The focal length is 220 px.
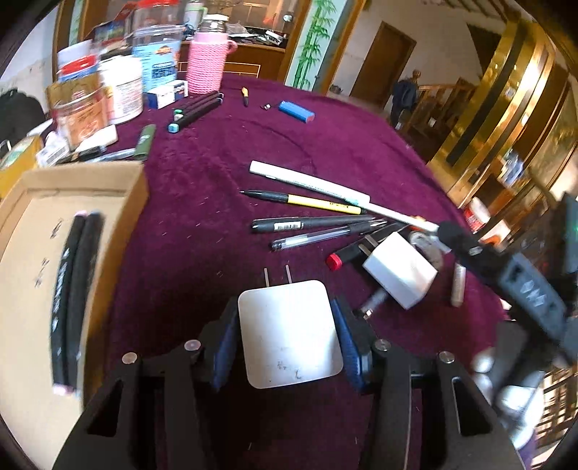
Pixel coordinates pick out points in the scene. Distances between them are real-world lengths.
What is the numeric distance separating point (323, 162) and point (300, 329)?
257mm

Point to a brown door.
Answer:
(383, 62)

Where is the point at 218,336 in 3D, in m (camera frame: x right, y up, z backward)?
(-0.028, -0.038, -0.082)

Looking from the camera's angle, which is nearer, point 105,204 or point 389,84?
point 105,204

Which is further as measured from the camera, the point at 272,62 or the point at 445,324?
the point at 272,62

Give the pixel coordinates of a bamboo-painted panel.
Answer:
(307, 40)

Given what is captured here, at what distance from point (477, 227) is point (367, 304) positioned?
7.901 ft

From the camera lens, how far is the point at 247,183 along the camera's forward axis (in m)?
0.229

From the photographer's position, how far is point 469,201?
1.740 meters

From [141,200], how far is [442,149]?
246.0cm

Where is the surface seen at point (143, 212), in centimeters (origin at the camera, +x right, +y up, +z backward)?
(-13.2, 2.8, -17.1)

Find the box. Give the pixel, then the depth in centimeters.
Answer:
(137, 188), 14.3 centimeters

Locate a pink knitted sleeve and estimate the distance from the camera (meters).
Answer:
(206,62), 0.304 meters

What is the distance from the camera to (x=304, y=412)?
115mm

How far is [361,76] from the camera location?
3.495 meters

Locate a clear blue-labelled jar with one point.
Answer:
(157, 62)

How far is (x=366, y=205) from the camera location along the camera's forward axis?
244 mm

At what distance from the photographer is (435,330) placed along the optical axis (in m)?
0.178

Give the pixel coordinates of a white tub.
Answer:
[125, 90]

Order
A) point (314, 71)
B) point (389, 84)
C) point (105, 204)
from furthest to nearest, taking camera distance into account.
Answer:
point (389, 84)
point (314, 71)
point (105, 204)

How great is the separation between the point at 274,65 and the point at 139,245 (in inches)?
45.80

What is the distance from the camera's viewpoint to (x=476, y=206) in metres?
1.658

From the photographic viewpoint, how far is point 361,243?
8.04 inches
